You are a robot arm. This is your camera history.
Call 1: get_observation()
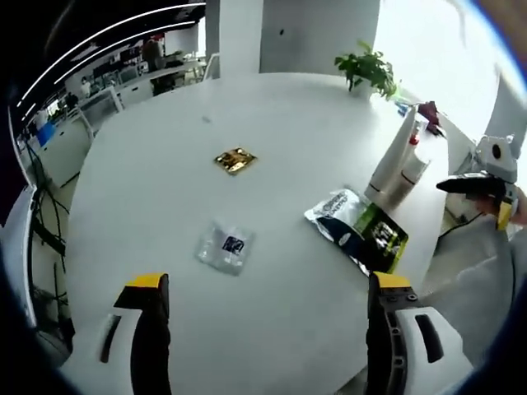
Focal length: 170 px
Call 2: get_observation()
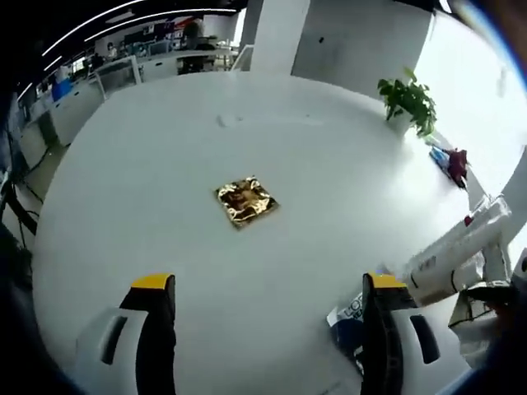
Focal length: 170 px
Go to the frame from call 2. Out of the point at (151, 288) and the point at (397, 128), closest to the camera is the point at (151, 288).
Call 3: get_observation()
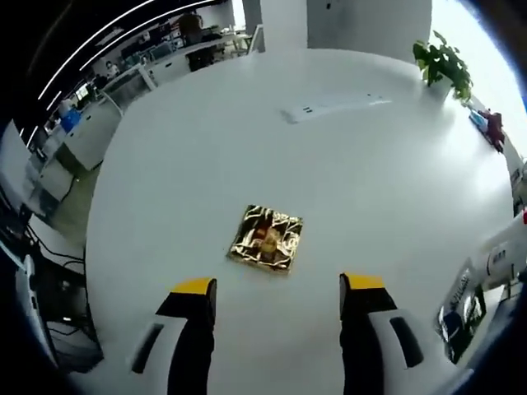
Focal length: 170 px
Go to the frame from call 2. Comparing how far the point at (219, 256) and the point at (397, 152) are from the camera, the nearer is the point at (219, 256).
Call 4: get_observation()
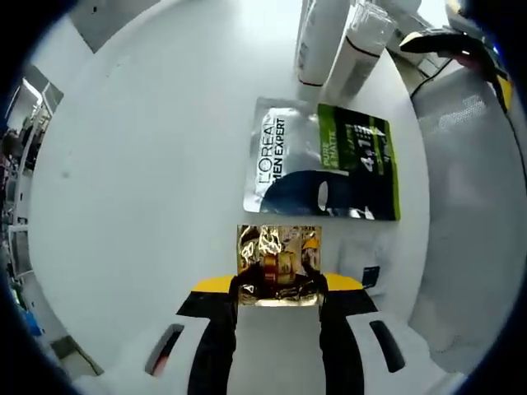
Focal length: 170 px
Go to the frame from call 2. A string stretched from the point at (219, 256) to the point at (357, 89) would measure two hundred ninety-two centimetres.
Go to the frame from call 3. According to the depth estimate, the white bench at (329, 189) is nineteen centimetres from the camera.
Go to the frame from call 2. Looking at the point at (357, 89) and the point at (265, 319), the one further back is the point at (357, 89).
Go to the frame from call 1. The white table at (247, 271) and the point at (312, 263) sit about eight centimetres from each other.
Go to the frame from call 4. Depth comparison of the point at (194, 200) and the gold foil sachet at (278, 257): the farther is the point at (194, 200).
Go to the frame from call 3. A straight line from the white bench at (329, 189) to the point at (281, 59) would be fifty-nine centimetres long.
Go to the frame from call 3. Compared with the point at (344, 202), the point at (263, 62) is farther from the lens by thirty-one centimetres.
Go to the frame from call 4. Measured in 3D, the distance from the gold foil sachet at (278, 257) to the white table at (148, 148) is eighteen centimetres.
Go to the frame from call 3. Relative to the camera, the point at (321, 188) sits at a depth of twenty centimetres.
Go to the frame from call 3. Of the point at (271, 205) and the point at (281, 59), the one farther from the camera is the point at (281, 59).
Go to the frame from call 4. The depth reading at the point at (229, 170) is fifteen centimetres.
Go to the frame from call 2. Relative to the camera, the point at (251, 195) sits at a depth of twenty-three centimetres.
